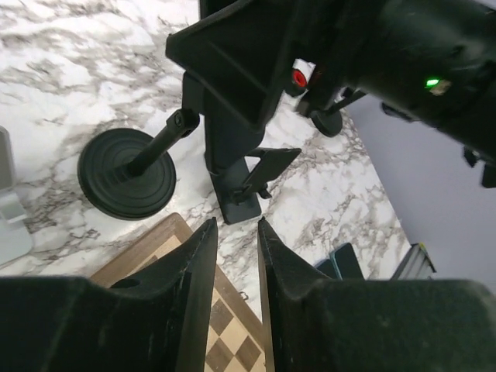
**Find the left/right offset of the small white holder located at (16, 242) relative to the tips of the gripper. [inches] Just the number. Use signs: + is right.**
-8.1

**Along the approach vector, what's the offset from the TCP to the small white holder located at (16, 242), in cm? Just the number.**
5.7

